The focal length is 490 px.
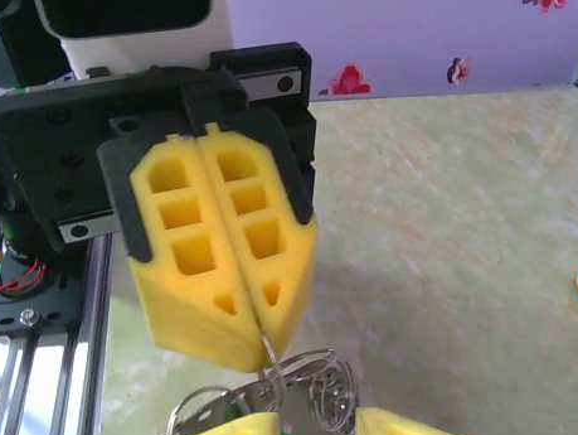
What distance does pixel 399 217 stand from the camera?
502 millimetres

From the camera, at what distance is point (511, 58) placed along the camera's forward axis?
773 millimetres

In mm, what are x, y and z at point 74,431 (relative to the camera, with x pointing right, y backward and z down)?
(-147, -335, 148)

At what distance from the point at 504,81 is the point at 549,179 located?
307mm

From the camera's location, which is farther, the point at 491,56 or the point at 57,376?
the point at 491,56

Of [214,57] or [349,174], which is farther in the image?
[349,174]

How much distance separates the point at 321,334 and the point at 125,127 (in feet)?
0.939

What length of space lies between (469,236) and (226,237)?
0.407 metres

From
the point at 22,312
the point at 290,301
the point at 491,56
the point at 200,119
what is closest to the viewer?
the point at 290,301

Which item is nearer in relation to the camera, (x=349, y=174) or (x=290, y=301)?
(x=290, y=301)

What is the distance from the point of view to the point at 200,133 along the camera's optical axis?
14.1 centimetres

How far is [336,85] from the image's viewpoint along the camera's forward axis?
758 mm

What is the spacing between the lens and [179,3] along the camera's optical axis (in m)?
0.134

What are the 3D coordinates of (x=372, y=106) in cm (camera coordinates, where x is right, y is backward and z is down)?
(11.2, -66.1, -14.8)

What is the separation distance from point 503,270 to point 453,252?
48 millimetres

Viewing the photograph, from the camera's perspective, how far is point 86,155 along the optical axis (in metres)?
0.155

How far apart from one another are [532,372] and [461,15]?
0.540 metres

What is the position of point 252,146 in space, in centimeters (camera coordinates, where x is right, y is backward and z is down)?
(-1.0, -14.3, -2.0)

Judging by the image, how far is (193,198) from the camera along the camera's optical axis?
13.1 centimetres

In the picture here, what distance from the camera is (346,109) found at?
654 millimetres

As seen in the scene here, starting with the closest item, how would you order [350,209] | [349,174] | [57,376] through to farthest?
[57,376], [350,209], [349,174]

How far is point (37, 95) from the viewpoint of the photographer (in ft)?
0.474

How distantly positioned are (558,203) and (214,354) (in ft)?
1.676
